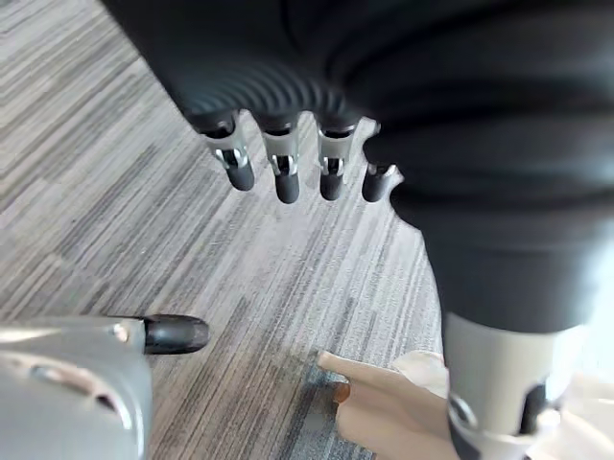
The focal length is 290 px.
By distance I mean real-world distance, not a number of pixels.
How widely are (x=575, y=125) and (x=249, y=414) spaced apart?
1.911 feet

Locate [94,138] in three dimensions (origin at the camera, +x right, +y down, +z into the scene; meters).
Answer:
(-0.410, -0.189, 0.537)

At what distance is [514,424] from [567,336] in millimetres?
24

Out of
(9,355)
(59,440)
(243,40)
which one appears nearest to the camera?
(243,40)

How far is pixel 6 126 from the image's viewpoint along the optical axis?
0.491 metres

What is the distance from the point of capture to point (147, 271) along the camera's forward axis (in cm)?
50.6

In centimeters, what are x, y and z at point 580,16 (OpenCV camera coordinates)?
(3.2, -2.7, 3.4)

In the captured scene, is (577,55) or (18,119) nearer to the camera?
(577,55)

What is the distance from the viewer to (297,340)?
57.1 cm

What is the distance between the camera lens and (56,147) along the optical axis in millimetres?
511

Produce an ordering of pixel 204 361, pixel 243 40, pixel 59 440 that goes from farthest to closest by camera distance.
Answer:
pixel 204 361 > pixel 59 440 > pixel 243 40

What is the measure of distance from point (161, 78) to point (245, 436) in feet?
1.864

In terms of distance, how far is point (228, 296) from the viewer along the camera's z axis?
54.5 cm

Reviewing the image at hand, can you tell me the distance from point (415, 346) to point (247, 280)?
0.423m

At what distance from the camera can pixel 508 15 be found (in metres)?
0.035

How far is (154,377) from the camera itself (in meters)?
0.467

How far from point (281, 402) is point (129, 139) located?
0.574 metres

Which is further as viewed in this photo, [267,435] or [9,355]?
[267,435]

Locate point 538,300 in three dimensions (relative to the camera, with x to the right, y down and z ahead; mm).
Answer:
(38, 10, 48)

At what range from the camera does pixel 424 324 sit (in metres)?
0.707

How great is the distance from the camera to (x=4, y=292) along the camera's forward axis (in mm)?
427

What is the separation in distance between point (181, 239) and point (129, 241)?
8.4cm
